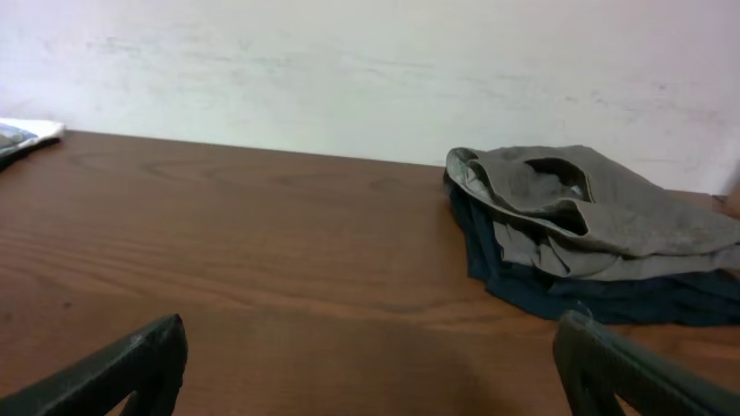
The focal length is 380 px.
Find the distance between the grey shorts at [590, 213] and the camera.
About 31.5 centimeters.
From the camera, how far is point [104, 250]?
37.4 centimeters, roughly.
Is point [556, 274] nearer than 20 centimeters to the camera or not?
No
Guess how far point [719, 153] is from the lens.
It's about 58.3 centimeters away.
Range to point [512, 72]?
I'd estimate 54.1 centimeters.
